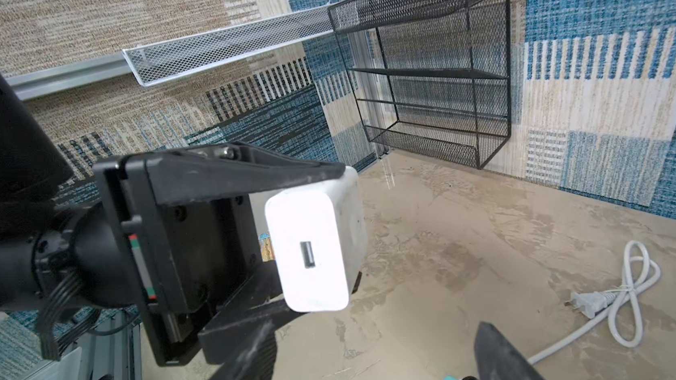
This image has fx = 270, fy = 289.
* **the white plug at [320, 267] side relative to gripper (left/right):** left
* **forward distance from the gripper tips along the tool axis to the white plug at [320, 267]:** 3.3 cm
